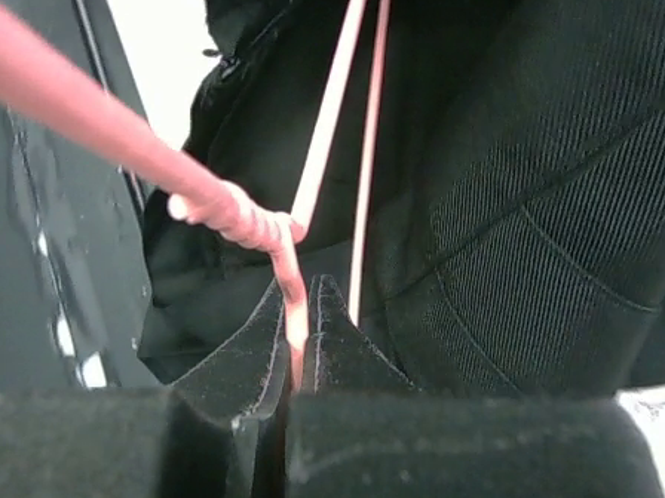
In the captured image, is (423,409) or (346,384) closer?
(423,409)

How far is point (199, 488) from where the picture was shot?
1.81 inches

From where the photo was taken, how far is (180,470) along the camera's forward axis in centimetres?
4.1

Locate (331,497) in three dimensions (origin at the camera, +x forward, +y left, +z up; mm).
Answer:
(31, 0, -13)

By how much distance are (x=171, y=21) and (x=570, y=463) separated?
40.4 centimetres

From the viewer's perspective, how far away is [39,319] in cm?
35.7

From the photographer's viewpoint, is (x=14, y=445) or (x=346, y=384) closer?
(x=14, y=445)

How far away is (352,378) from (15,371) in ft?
1.11

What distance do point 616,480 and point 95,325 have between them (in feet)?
1.18

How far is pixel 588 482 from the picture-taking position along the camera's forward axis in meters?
0.03

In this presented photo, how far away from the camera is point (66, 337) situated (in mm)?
353

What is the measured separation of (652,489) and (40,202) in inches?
15.65

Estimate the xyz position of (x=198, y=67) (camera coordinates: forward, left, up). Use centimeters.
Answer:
(37.2, 8.8, 11.9)

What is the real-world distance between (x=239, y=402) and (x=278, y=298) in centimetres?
5.2

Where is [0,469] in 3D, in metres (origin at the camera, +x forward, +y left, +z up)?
(0.032, 0.018, -0.012)

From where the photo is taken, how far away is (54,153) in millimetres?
376

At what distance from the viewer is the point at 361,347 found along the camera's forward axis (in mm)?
96

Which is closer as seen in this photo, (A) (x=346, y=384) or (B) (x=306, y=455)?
(B) (x=306, y=455)

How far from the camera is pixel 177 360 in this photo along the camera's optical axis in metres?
0.34

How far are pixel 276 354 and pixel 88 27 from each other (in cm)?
37.7

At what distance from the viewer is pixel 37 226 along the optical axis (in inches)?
14.46
